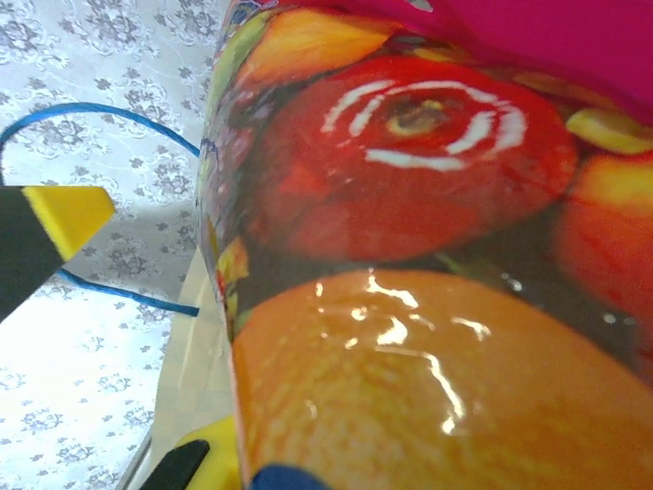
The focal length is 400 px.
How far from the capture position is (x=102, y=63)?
392 millimetres

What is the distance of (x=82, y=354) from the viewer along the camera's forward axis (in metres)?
0.502

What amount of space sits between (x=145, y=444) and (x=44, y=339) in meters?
0.262

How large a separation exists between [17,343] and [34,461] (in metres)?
0.192

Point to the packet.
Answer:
(429,255)

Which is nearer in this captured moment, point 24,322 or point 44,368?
point 24,322

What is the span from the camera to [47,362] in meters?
0.476

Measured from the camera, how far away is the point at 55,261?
0.563 ft

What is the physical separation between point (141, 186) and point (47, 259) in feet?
1.053

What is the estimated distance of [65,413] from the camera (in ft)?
1.703

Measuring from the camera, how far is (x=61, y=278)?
0.447 m

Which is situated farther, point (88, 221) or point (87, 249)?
point (87, 249)

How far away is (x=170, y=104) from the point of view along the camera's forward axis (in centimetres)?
45.1

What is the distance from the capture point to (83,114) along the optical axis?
15.70 inches

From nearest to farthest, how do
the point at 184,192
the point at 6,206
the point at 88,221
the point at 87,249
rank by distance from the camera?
the point at 6,206 < the point at 88,221 < the point at 87,249 < the point at 184,192

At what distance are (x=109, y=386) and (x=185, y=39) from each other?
460mm

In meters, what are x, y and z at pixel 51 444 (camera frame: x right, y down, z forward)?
(-0.367, 0.264, 0.524)

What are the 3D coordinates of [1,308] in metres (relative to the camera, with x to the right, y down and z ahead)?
(-0.134, 0.026, 0.162)
